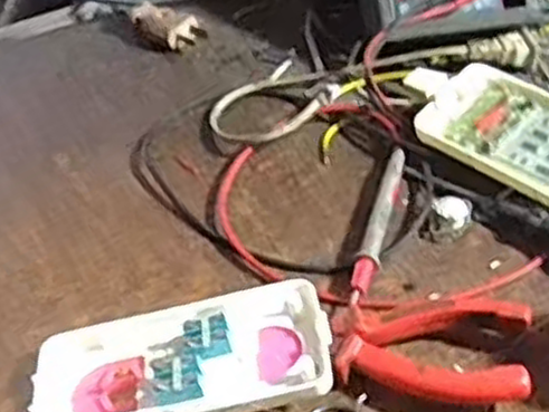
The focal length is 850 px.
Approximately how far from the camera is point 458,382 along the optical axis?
0.35m

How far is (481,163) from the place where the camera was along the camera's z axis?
0.45m

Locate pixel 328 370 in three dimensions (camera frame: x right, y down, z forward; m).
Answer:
(0.023, 0.069, 0.355)

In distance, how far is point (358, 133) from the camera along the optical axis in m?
0.51

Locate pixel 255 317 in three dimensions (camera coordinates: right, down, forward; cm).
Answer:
(-0.8, 5.0, 38.4)

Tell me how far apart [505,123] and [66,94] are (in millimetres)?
282

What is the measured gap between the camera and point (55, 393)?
14.73 inches

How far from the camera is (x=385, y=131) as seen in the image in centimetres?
49.2

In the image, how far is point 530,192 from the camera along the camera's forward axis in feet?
1.41

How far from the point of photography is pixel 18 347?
0.41 metres

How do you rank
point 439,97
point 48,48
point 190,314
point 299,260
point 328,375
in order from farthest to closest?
point 48,48, point 439,97, point 299,260, point 190,314, point 328,375

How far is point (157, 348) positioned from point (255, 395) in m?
0.06

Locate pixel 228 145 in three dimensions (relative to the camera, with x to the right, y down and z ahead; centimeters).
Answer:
(-2.7, -3.6, 50.8)

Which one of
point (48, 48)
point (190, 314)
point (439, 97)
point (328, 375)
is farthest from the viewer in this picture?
point (48, 48)

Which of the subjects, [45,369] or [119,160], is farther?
[119,160]

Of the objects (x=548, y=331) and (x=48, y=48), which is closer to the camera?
(x=548, y=331)

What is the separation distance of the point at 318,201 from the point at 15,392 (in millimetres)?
183

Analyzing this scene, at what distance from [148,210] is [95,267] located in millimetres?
47

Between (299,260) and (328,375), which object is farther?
(299,260)

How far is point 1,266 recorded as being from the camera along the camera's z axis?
453 mm

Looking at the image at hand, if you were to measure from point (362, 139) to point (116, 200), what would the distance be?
14.6 centimetres

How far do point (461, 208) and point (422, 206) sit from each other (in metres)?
0.02

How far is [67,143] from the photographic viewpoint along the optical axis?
0.53 m
